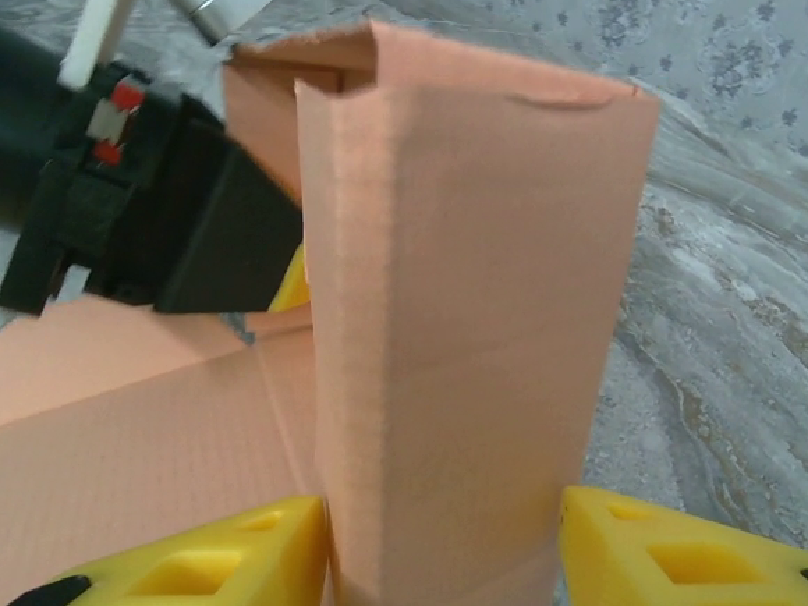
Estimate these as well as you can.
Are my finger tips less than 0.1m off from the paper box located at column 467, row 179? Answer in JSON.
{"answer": true}
